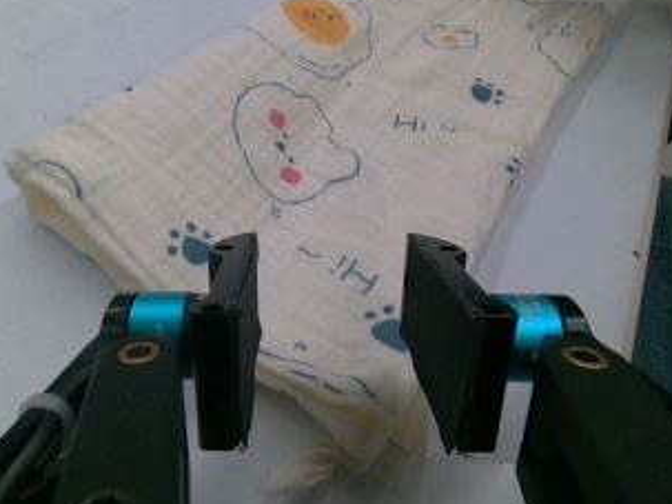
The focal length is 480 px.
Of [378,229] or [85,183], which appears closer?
[85,183]

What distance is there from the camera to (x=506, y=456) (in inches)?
5.04

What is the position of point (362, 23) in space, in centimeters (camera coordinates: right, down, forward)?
(1.3, -12.0, 25.5)

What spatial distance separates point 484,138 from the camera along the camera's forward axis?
223 mm

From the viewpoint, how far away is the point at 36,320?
0.13m

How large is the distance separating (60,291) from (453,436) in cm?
11.9

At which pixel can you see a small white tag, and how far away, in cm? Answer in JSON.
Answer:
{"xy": [304, 469], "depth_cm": 12.2}

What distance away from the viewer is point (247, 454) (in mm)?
121

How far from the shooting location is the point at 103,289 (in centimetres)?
14.1

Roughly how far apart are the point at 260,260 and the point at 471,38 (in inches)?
7.89

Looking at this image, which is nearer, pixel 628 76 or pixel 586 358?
pixel 586 358

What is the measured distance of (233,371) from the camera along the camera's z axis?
73 millimetres

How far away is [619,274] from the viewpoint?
18.6 cm

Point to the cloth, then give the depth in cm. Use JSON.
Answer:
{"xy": [304, 207], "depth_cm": 17.7}

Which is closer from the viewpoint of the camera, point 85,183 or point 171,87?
point 85,183

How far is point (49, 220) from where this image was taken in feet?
0.48

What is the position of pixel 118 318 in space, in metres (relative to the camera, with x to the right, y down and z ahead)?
(-0.036, 0.011, 0.075)

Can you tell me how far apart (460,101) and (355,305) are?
13.5 cm

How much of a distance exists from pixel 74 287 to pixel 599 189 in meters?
0.21
